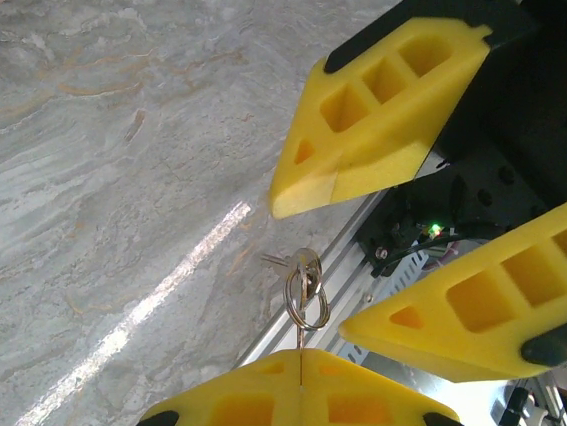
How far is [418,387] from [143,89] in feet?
1.52

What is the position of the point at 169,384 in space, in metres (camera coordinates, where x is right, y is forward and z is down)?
(-0.087, 0.296, 0.131)

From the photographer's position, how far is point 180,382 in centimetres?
30.2

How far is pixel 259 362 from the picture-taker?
0.08m

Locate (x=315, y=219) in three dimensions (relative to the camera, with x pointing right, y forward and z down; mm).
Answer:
(30, 373, 6)

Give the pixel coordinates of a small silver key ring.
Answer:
(306, 284)

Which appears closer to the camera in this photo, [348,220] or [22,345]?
[22,345]

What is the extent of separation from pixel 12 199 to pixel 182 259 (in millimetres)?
115

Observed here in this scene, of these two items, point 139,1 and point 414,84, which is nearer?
point 414,84

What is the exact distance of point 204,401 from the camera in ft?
0.22

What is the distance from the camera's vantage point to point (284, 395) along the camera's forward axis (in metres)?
0.07

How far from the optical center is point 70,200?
0.824 ft

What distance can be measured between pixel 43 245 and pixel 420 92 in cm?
24.2

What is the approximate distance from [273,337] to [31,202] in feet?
0.72

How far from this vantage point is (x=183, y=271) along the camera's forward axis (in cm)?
29.8

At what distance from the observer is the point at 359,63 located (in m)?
0.10

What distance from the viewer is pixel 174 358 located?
298mm

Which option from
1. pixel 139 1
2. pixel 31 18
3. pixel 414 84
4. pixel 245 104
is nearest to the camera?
pixel 414 84
